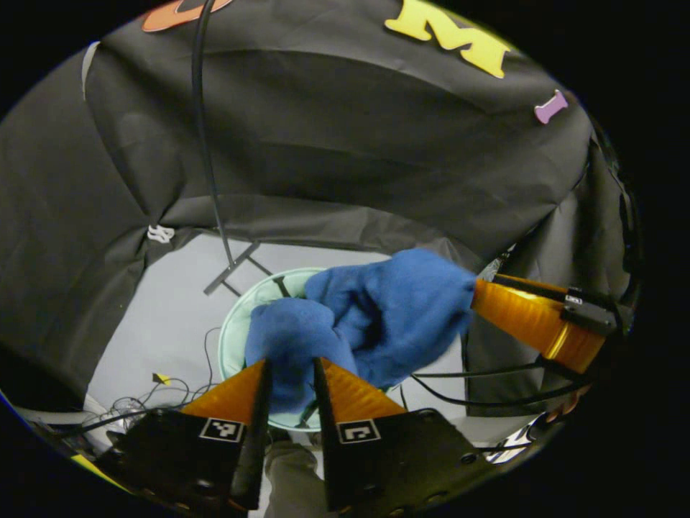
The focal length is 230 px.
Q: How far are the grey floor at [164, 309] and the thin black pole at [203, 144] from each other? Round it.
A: roughly 31in
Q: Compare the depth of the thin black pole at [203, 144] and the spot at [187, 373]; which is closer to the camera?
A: the thin black pole at [203, 144]
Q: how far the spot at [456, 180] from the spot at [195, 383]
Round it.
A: roughly 48in
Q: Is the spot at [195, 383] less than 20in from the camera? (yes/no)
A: no
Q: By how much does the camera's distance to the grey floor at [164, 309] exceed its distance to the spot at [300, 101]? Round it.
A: roughly 12in
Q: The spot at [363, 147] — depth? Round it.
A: roughly 22in
